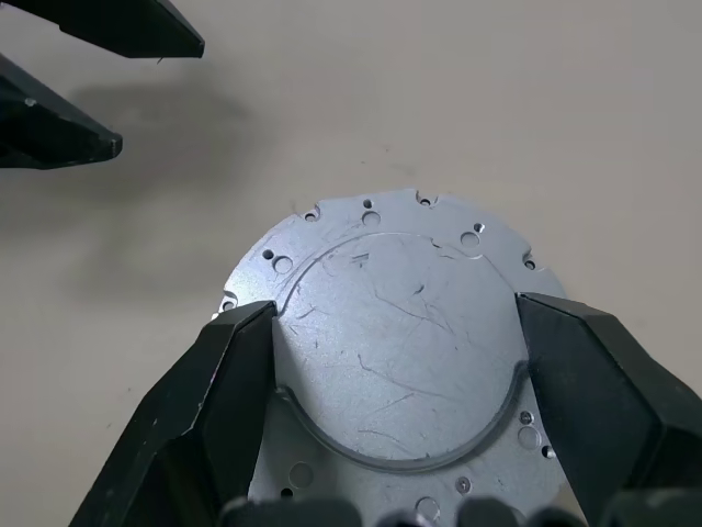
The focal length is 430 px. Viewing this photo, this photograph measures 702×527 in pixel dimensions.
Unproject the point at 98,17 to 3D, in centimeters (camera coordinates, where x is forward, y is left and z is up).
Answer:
(14.8, 8.6, 8.5)

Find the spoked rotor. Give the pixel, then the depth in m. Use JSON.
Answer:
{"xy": [395, 350], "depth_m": 0.092}

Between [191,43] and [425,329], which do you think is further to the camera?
[191,43]

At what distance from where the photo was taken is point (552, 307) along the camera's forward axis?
0.09 meters

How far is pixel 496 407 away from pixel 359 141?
109mm

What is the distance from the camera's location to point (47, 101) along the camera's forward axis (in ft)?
0.34

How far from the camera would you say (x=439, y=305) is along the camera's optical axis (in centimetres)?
9.7

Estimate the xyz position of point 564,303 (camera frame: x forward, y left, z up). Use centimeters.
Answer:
(8.7, -4.4, -0.8)

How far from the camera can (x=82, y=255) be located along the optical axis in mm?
147

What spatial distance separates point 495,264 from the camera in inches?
4.04

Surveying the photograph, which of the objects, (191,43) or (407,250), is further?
(191,43)

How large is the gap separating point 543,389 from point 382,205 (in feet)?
0.18

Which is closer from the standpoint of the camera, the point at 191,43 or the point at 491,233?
the point at 491,233

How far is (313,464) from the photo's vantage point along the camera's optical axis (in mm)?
88

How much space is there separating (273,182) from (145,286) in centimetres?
5.6

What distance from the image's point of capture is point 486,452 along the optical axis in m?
0.09

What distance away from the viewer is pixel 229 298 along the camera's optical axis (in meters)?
0.10

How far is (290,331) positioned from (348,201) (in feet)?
0.12
